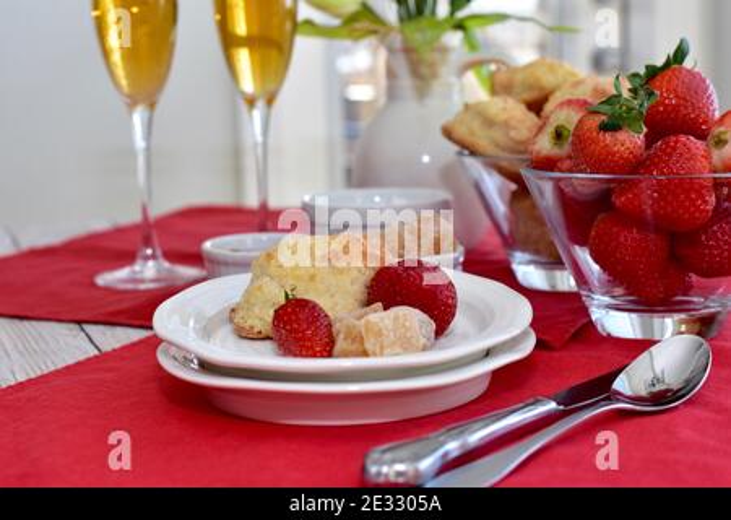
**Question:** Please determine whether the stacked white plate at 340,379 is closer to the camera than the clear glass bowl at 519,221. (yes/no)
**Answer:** Yes.

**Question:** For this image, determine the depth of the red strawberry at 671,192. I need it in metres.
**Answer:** About 0.72 metres.

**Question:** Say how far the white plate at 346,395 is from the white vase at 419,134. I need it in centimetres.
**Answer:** About 47 centimetres.

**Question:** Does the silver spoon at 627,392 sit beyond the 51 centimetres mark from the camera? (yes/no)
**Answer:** Yes.

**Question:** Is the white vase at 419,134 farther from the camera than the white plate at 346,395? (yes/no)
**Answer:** Yes.

